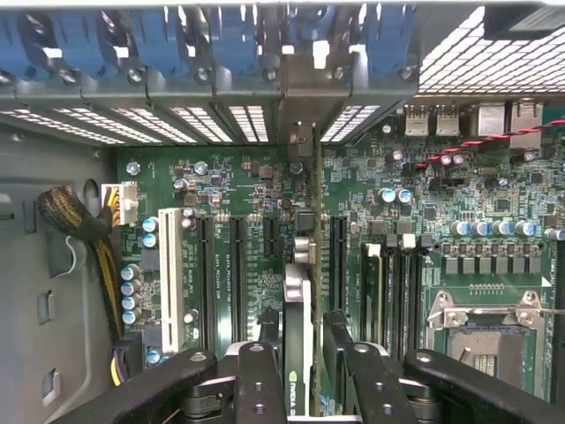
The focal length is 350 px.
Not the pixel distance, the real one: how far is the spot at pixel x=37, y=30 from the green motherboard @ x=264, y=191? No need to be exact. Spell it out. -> fourteen centimetres
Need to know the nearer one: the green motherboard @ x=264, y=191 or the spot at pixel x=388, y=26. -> the spot at pixel x=388, y=26
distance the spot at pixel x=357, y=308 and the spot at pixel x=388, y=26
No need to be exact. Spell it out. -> seventeen centimetres
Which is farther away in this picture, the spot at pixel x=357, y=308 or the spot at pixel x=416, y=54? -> the spot at pixel x=357, y=308
